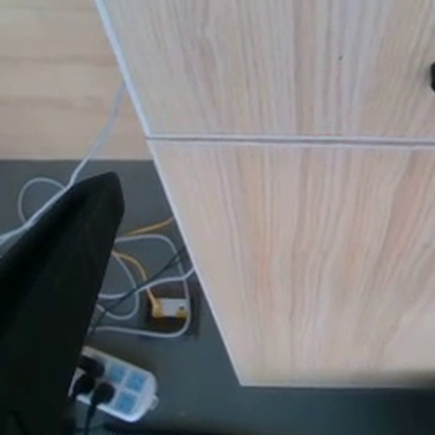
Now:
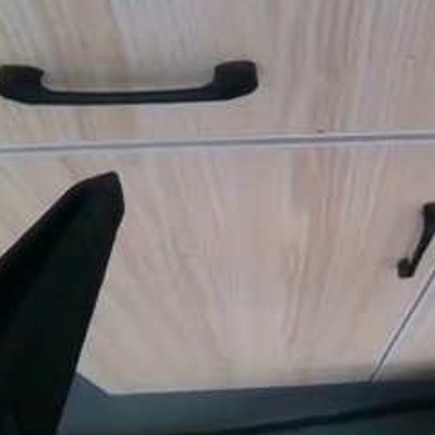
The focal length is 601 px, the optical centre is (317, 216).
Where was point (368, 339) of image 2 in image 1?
out of view
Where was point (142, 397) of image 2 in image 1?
[268, 390]
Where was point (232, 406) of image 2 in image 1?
[358, 405]
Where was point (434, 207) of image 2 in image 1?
out of view
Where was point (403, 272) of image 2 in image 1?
out of view
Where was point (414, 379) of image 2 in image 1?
out of view
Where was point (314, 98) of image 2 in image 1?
out of view
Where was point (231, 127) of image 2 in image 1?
out of view
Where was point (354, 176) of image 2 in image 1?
out of view
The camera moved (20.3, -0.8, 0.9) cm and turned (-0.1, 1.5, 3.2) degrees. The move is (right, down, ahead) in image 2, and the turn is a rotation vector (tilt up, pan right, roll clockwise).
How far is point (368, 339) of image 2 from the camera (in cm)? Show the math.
In image 1: out of view, so can't triangulate
Depth by eye ≈ 78.0 cm
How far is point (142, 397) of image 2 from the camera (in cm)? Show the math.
In image 1: (268, 390)
Lens distortion: small
Without the rotation = (268, 390) rotated by (0.1, -1.5, -3.2) degrees = (262, 392)
Shift in x = 262 − 142 = 120 px
Pixels from centre = 262 − 317 = -55 px
Depth = (focal length × move right − pixels from centre × move ahead) ÷ shift = (601 × 20.3 − (-55) × 0.9) ÷ 120 = (12200.3 − (-49.5)) ÷ 120 = 12249.8 ÷ 120 = 102.1 cm
